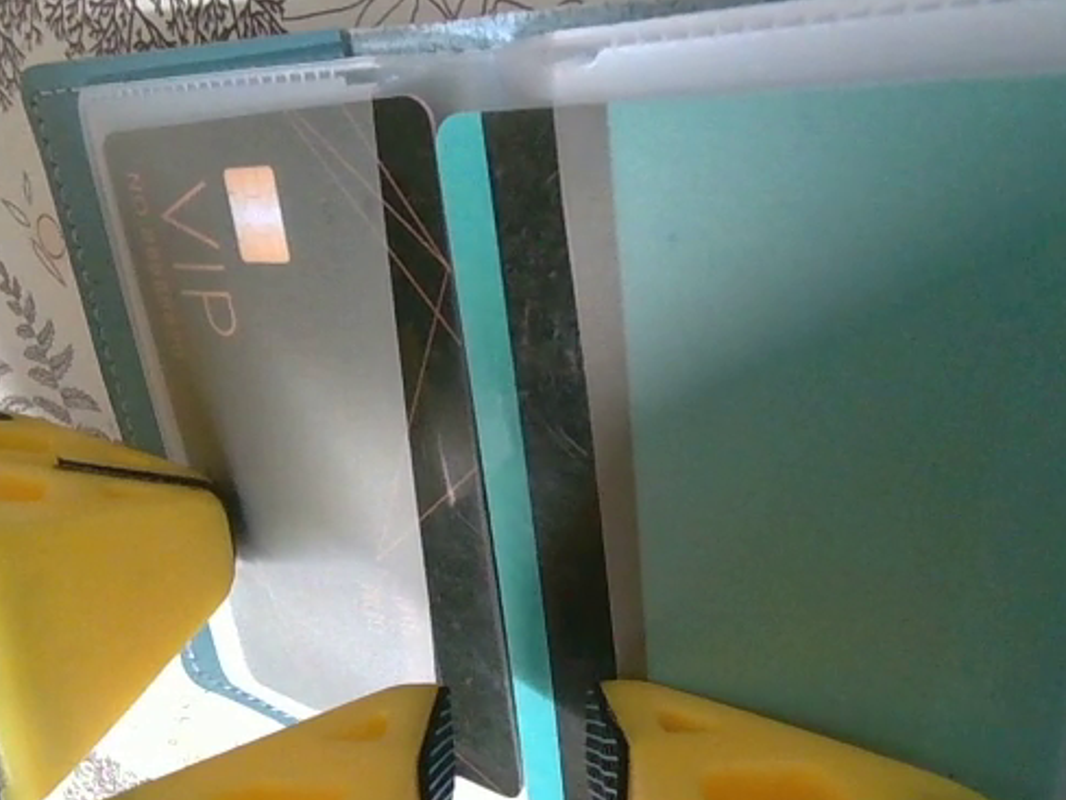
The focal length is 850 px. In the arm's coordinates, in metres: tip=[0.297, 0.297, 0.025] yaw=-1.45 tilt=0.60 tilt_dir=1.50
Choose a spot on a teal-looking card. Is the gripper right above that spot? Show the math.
Teal-looking card: at (796, 341)
Going straight down, the gripper lands at: (547, 696)
Offset right in the image ≈ 0.025 m
Offset up in the image ≈ 0.045 m
Image right, in the arm's axes = (cos(yaw), sin(yaw)) = (cos(-1.45), sin(-1.45)) = (0.121, -0.993)
Image up, in the arm's axes = (-sin(yaw), cos(yaw)) = (0.993, 0.121)
Move = offset right * image right + offset up * image up = 0.025 * (0.121, -0.993) + 0.045 * (0.993, 0.121) = (0.048, -0.019) m
New position = tip + move = (0.297, 0.297) + (0.048, -0.019) = (0.345, 0.278) m
Length of the move = sqrt(0.048^2 + (-0.019)^2) = 0.052 m
Lined up (within 0.02 m)? 0.052 >= 0.02, so no
